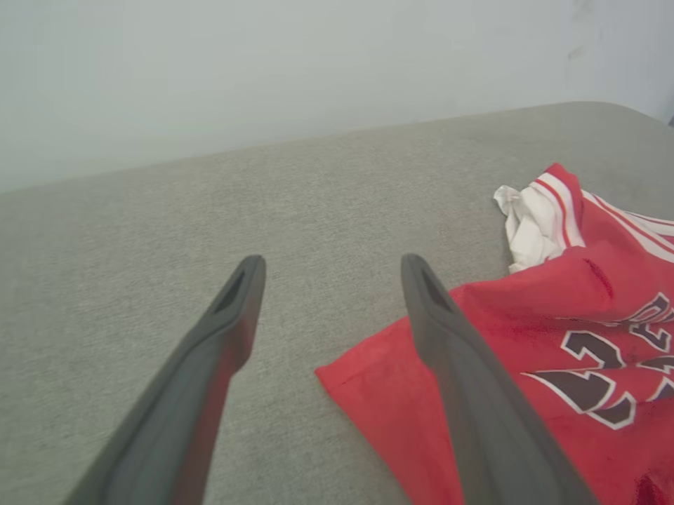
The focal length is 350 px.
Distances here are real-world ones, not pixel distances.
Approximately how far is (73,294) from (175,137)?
373mm

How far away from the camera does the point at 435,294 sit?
0.09 metres

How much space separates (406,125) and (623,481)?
420 mm

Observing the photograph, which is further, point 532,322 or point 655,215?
point 655,215

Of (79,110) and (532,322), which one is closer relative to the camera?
(532,322)

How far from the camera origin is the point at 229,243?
11.49 inches

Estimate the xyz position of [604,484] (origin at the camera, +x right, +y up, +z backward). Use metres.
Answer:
(0.139, -0.121, -0.170)

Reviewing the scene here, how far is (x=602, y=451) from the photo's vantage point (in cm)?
18.1

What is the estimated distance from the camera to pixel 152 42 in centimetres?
45.3

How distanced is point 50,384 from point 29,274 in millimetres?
112

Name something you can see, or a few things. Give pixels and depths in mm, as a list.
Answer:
- bunched white sleeve [530, 224]: 271 mm

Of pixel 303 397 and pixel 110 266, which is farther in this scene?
pixel 110 266

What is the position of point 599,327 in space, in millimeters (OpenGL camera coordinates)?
(181, -52, -230)

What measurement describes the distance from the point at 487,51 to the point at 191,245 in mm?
628

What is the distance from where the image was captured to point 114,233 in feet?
0.99

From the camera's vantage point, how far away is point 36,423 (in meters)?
0.20

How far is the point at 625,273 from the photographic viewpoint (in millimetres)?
202

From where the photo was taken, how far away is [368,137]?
434mm
